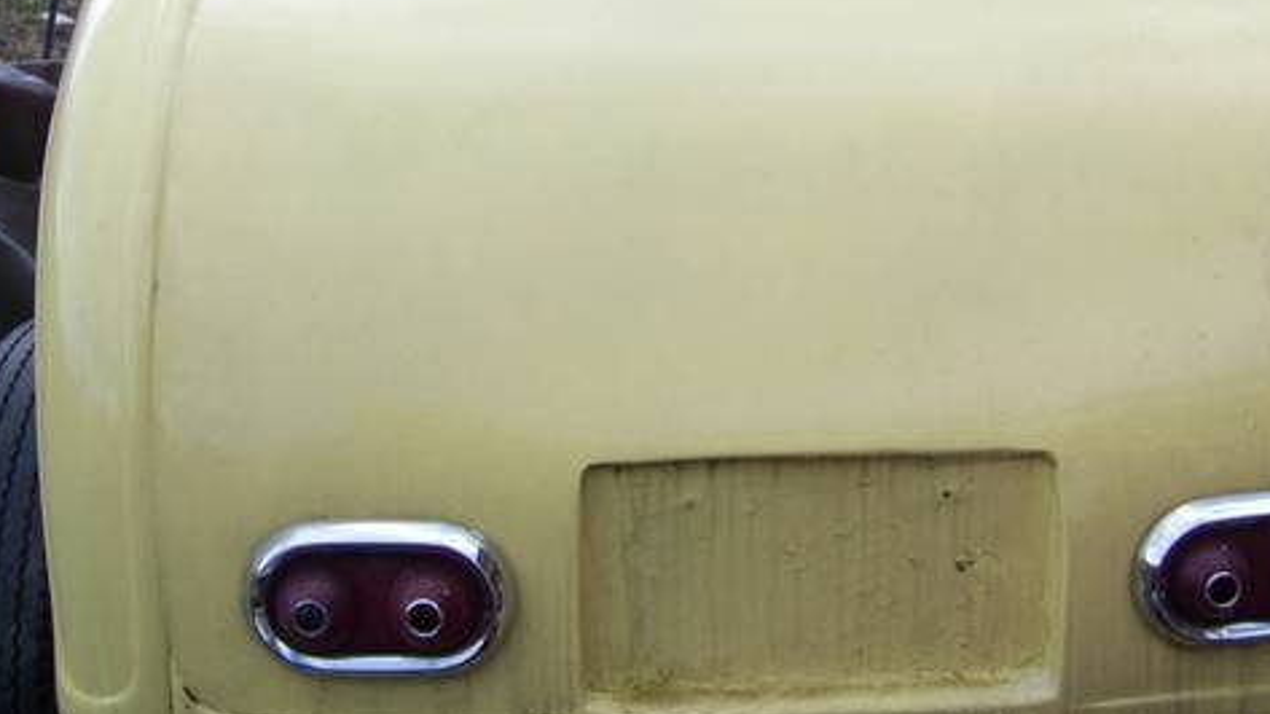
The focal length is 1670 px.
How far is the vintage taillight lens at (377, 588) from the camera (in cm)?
120.5
